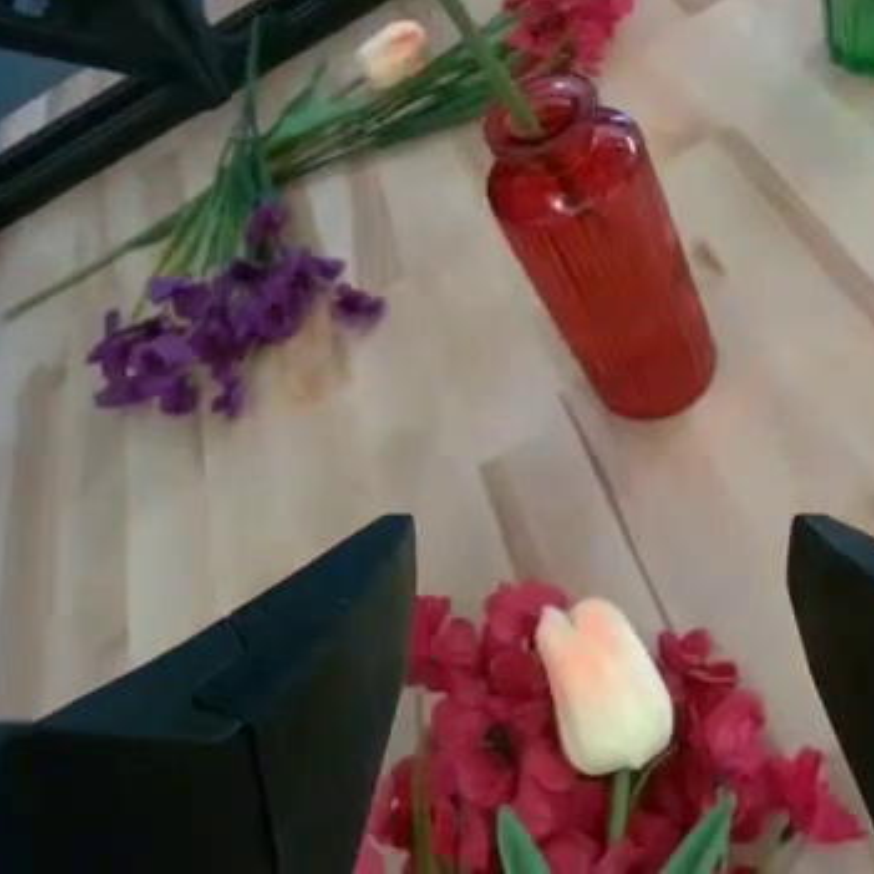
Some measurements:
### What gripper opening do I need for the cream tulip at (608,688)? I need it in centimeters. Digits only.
2.8

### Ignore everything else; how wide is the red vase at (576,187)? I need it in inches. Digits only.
1.9

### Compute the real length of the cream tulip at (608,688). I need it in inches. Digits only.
1.7

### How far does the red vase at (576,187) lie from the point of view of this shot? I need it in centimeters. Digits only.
23.6

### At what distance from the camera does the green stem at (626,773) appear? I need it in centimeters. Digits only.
20.8

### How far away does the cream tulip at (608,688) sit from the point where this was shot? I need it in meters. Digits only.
0.207

